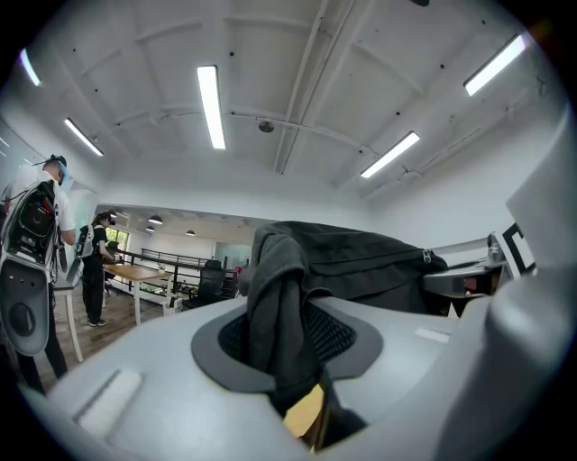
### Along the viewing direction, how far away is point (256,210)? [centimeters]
307.9 cm.

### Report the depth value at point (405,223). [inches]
110.5 in.

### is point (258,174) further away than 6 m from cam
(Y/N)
N.

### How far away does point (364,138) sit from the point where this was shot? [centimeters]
222.7 cm.

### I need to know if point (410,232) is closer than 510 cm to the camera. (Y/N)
Y.

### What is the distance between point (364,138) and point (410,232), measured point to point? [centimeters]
246.0 cm.

